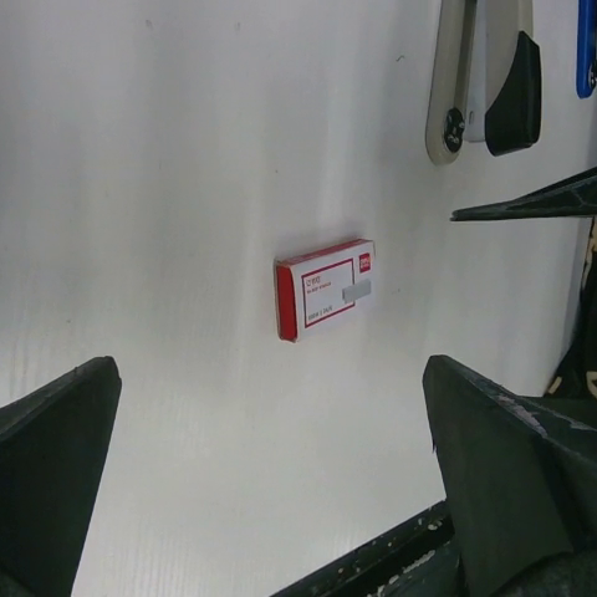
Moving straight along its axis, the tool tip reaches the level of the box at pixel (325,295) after 9 cm.
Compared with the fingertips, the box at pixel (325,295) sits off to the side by 3 cm to the right.
